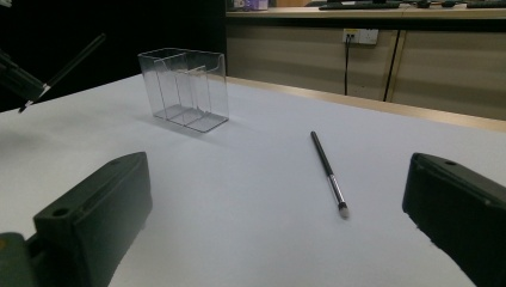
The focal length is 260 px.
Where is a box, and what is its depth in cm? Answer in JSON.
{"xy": [184, 90], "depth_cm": 35.6}
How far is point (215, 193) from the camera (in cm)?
26.0
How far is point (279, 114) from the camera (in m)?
0.420
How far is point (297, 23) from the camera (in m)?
1.376
